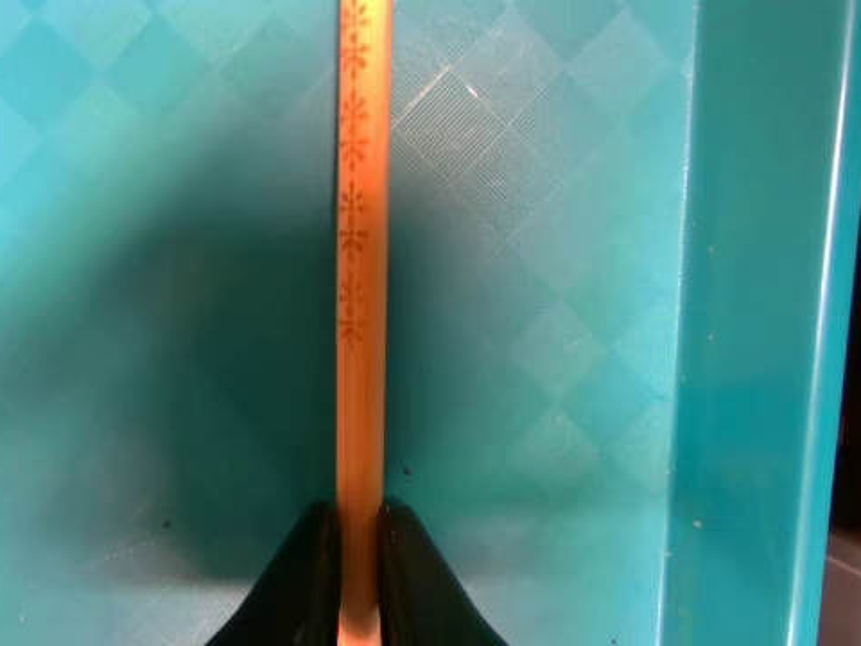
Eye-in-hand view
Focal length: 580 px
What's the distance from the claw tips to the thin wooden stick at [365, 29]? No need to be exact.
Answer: Approximately 8 cm.
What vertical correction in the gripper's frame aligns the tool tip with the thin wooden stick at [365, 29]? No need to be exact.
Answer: 7 cm up.
